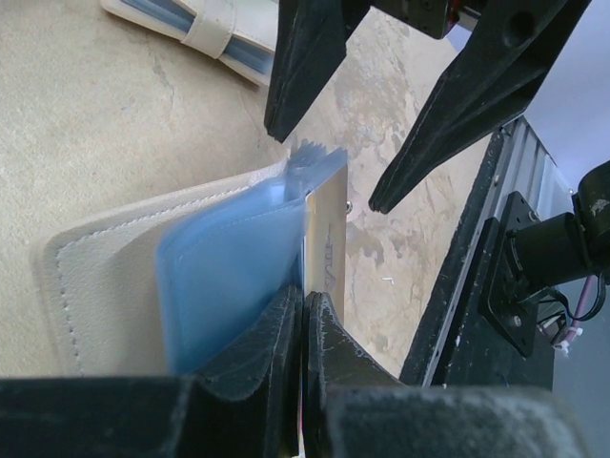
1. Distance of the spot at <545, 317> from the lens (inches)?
15.6 inches.
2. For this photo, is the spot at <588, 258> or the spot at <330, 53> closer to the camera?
The spot at <330, 53>.
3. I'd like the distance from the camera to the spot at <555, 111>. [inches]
22.9 inches.
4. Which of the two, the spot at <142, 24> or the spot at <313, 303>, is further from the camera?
The spot at <142, 24>.
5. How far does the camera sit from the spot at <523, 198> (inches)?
18.6 inches.
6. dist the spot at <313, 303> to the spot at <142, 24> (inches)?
7.6 inches.
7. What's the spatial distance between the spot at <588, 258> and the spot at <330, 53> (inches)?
11.9 inches.
